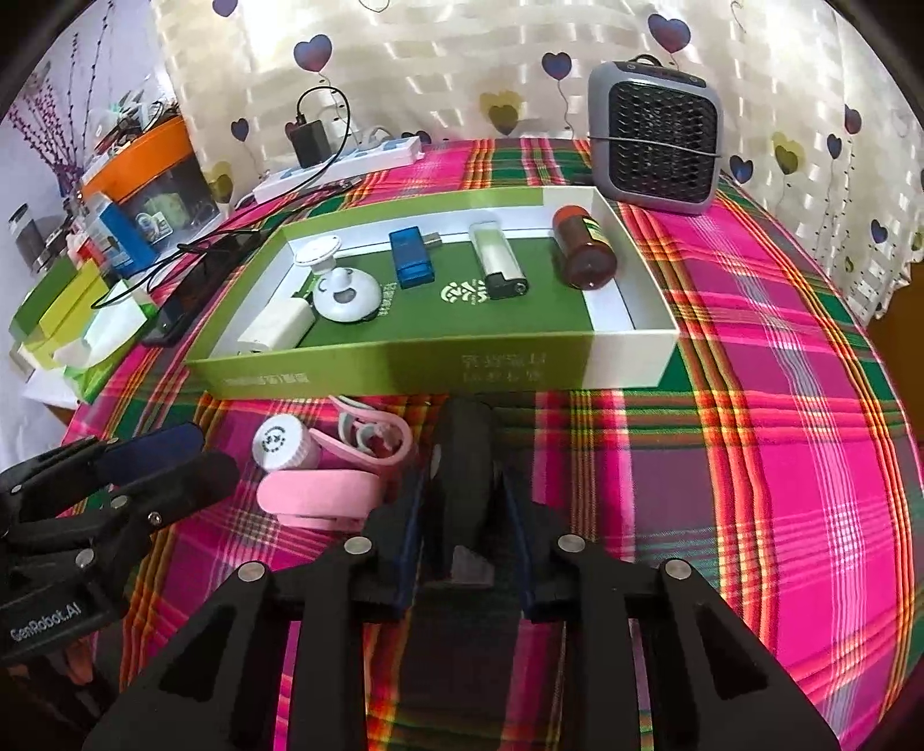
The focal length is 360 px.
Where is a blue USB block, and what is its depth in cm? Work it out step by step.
Location: (409, 251)
Endpoints: (394, 262), (428, 252)
Apparent size = √((428 - 394)² + (262 - 252)²) = 35 px
Real size ≈ 2.1 cm
Depth = focal length × real size / apparent size = 360 × 2.1 / 35 = 21.6 cm
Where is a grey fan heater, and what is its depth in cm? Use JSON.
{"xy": [656, 121], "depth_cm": 18.2}
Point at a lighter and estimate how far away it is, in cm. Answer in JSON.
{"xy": [505, 280], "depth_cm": 18.4}
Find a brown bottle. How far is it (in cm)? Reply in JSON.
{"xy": [585, 264], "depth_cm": 17.0}
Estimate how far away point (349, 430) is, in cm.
13.9
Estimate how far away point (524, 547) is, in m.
0.078
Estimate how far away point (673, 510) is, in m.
0.111
